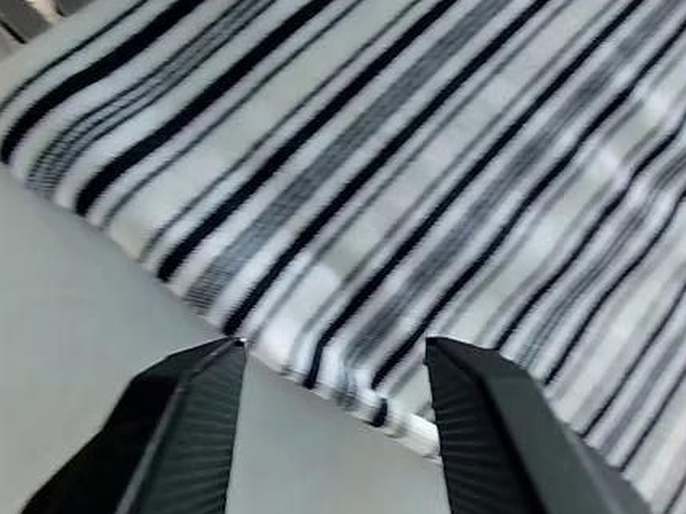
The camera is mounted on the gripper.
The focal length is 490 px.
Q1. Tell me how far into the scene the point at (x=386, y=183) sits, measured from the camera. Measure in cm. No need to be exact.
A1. about 13 cm

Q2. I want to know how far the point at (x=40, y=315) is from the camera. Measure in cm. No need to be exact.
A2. about 10 cm

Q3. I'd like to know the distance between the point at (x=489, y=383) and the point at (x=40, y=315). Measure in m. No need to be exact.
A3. about 0.09 m

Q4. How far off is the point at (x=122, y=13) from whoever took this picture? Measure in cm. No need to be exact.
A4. about 12 cm

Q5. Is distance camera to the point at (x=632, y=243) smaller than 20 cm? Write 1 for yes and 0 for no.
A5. 1

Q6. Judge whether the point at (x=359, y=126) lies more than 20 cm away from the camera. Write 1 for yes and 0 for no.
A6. 0

